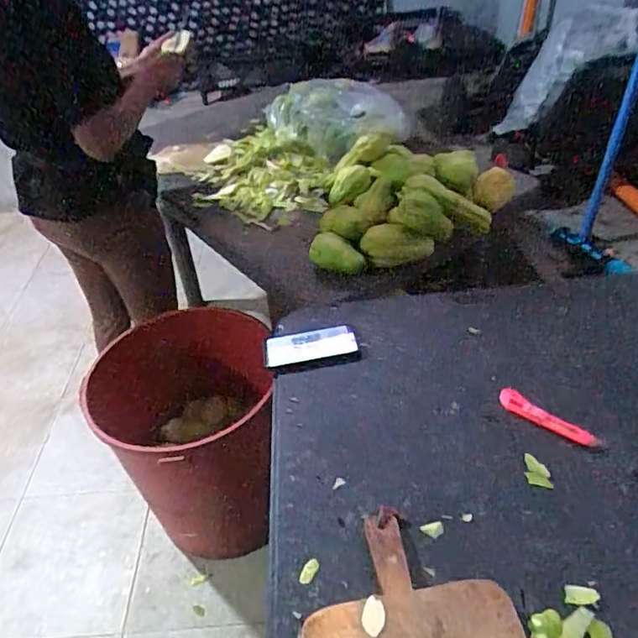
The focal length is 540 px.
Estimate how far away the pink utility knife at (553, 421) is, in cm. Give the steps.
Edge pixels: (500, 390), (599, 447)
Real span across the line of sight ≈ 16.7 cm
Span in pixels = √((599 − 500)² + (447 − 390)²) = 114 px
Depth = focal length × real span / span in pixels = 540 × 16.7 / 114 = 79.1 cm
